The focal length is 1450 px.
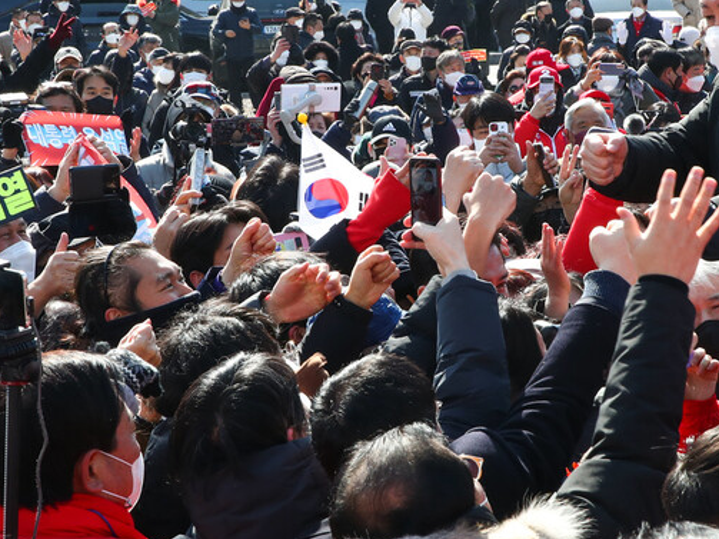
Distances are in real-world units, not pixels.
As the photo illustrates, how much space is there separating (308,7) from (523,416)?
16.7 meters

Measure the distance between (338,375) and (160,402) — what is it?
2.17 ft

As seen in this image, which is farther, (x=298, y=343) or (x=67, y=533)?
(x=298, y=343)

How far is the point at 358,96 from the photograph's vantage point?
12.9 m

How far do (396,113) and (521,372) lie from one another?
223 inches

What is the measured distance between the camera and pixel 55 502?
113 inches

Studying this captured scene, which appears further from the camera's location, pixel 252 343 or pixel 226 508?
pixel 252 343

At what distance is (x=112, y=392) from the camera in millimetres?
2985

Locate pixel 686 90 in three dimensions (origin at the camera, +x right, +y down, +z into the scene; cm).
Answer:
(278, -152, 1214)

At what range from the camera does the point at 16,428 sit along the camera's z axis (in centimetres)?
266

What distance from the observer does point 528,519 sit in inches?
93.7

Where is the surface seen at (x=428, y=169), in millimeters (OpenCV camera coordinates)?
(187, -273, 3945)

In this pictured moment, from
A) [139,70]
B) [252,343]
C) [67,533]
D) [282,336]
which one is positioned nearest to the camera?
[67,533]

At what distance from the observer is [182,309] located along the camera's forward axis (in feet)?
14.5

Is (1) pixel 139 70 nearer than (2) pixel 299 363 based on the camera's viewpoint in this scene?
No

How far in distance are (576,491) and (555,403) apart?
47cm

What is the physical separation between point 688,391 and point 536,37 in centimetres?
1629

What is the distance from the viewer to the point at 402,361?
3050 millimetres

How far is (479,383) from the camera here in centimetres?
309

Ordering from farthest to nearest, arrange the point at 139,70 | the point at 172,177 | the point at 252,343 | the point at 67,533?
the point at 139,70 → the point at 172,177 → the point at 252,343 → the point at 67,533

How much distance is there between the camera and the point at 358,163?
356 inches

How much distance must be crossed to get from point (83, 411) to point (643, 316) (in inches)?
45.8

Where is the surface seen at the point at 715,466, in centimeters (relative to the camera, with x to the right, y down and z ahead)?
(58, 32, 233)
